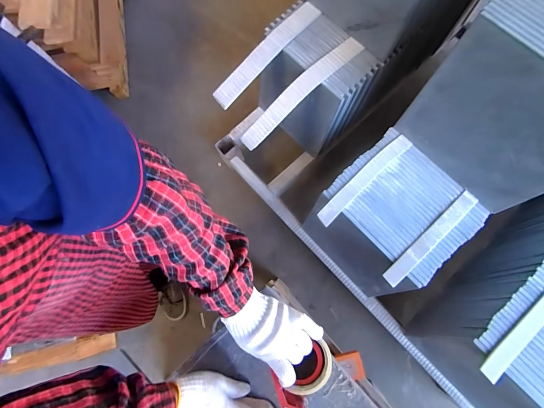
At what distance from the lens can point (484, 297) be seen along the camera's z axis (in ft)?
2.423

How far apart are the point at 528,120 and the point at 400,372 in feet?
3.035

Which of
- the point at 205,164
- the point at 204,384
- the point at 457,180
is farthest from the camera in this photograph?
the point at 205,164

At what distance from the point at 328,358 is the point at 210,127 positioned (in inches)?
41.36

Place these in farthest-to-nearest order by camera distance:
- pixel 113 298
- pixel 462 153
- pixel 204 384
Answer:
pixel 462 153, pixel 113 298, pixel 204 384

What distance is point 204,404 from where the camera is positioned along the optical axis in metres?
0.422

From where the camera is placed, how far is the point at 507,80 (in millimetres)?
487

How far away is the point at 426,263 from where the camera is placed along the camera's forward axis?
0.675 metres

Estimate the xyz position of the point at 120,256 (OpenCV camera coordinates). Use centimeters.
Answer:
(-23.9, 8.3, 47.0)

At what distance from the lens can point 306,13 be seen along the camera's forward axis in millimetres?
841

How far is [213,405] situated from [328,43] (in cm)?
86.1

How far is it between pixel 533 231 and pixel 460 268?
9.89 inches

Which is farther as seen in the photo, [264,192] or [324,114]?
[264,192]

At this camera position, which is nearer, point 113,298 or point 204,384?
point 204,384

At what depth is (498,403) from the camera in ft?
2.360

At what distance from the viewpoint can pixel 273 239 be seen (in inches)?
46.50

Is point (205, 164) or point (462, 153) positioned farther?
point (205, 164)

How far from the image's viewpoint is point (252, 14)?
1429mm

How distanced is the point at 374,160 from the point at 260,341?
51.0cm

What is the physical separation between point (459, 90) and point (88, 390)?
2.437ft

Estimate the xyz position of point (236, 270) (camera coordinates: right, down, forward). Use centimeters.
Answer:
(-4.5, 8.3, 37.7)

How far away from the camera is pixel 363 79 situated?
0.789 meters

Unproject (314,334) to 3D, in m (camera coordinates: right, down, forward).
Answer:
(0.066, 0.203, 0.463)
